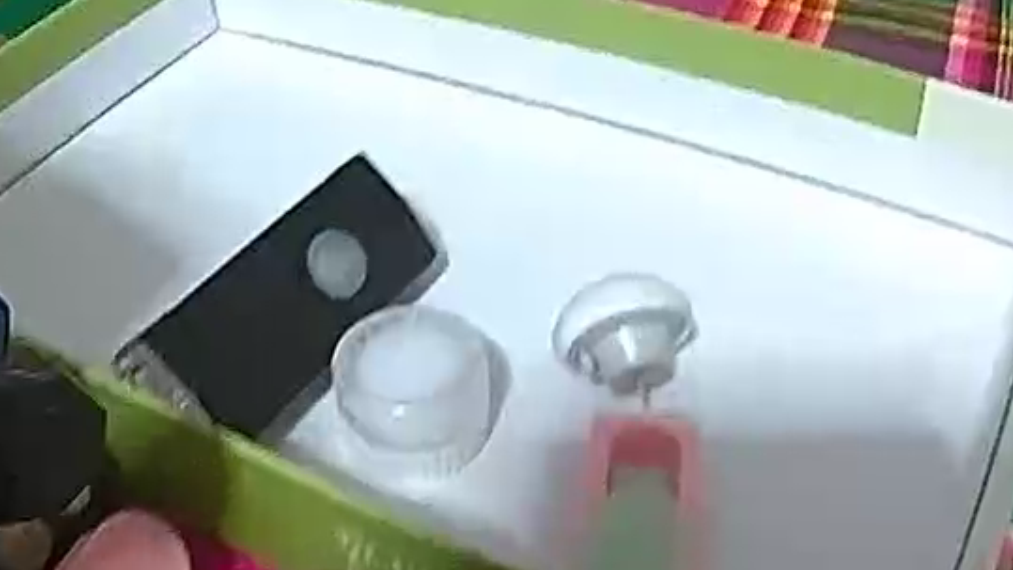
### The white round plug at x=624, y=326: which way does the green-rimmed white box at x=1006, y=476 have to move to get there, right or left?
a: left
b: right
a

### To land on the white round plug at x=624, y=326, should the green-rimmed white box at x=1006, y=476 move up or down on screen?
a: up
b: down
a

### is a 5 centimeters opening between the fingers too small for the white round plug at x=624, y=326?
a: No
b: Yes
a

